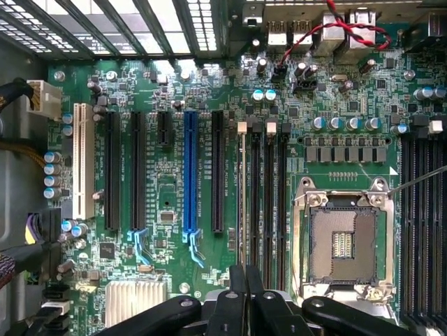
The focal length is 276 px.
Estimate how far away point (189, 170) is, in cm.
20.7
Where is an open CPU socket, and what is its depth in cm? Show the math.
Position in the image: (342, 241)
Edge pixels: (293, 247), (393, 247)
Apparent span = 393 - 293 = 100 px
Actual span ≈ 7.6 cm
Distance from the camera = focal length × actual span / apparent span = 276 × 7.6 / 100 = 21.0 cm
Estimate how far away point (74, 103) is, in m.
0.215
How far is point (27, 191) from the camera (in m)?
0.203
